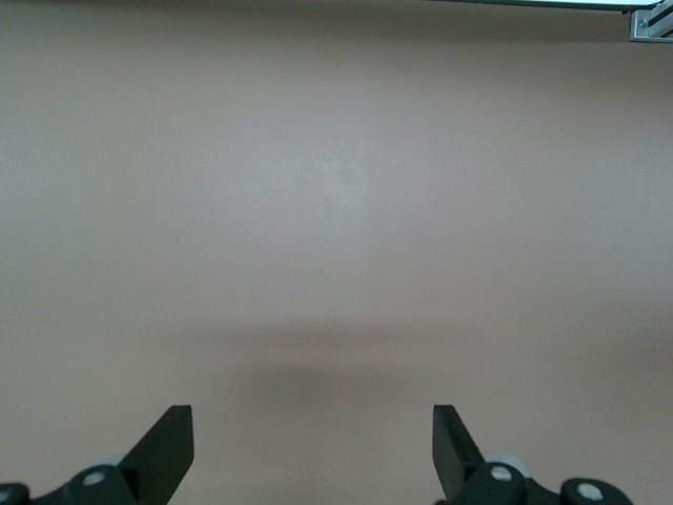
(1) What depth does the camera see the spot at pixel [607, 146] at? (in mm) Just the number.
Solution: 594
(2) What depth does the camera see the spot at pixel [343, 343] at? (in mm) Just the number.
Solution: 597
(3) What depth does the camera see the spot at pixel [180, 223] at? (in mm) Just the number.
Solution: 580
(4) What depth does the camera see the spot at pixel [223, 378] at? (in mm) Just the number.
Solution: 593
(5) What depth does the camera see the spot at pixel [221, 315] at? (in mm) Just the number.
Solution: 589
(6) What depth does the camera see the spot at pixel [354, 168] at? (in mm) Just the number.
Solution: 584
(7) Has the spot at pixel [374, 286] got more than 1500 mm of space between it and the camera?
Solution: Nope
